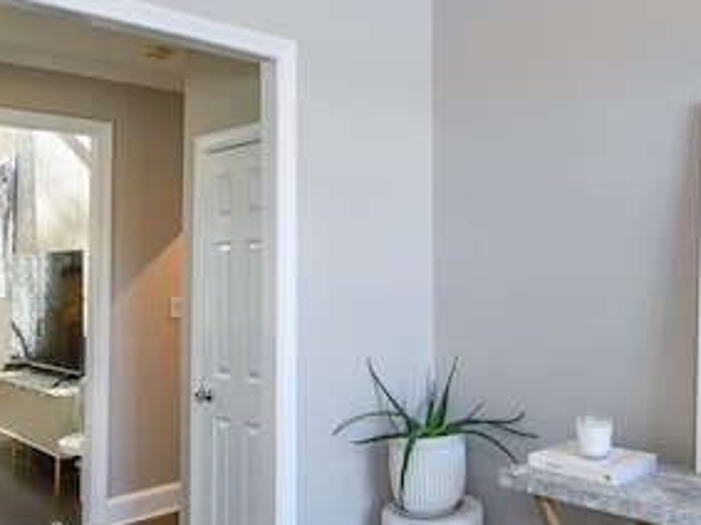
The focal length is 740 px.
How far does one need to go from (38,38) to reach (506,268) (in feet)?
9.00

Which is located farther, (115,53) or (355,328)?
(115,53)

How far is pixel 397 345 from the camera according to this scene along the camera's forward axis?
3.12 meters

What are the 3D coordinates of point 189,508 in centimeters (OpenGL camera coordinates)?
(-66, -107, -365)

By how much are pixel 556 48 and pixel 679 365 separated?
1.27m

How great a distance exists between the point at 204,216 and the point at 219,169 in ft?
0.79

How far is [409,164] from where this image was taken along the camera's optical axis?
3149mm

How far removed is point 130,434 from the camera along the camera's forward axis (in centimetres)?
467

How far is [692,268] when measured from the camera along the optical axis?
227 cm

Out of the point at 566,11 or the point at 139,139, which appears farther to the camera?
the point at 139,139

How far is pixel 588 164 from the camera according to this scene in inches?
102

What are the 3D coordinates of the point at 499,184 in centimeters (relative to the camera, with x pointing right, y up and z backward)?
(61, 32, -292)

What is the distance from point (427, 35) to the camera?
3.22 m

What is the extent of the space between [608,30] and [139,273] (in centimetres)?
315

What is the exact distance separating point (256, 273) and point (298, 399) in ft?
2.15

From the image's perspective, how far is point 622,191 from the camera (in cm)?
247

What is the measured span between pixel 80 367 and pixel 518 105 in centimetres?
411

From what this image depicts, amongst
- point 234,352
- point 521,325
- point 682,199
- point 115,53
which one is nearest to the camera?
point 682,199

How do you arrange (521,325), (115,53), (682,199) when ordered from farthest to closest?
1. (115,53)
2. (521,325)
3. (682,199)

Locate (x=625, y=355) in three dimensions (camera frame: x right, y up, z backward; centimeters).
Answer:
(96, -33, -249)

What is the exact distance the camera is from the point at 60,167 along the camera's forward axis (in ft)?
21.7

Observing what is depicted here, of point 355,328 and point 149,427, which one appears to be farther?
point 149,427

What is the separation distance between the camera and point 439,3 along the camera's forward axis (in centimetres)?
320
